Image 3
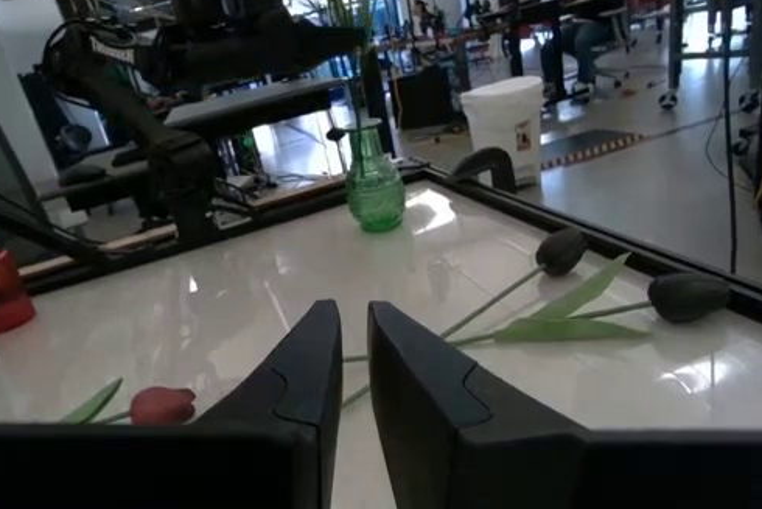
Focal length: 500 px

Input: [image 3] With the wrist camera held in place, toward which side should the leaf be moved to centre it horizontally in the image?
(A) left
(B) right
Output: A
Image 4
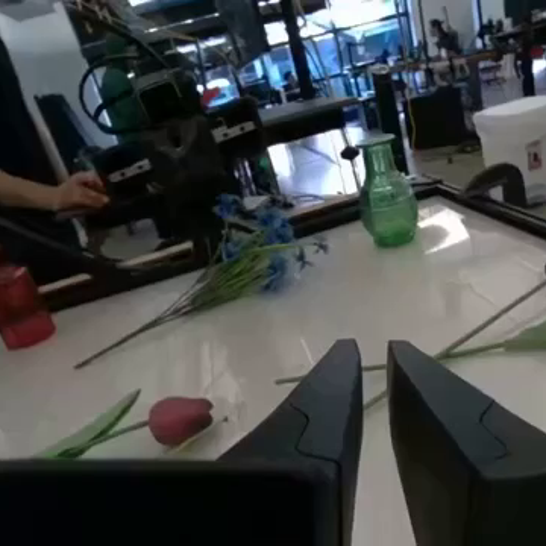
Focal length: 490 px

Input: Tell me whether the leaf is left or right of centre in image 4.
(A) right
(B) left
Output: B
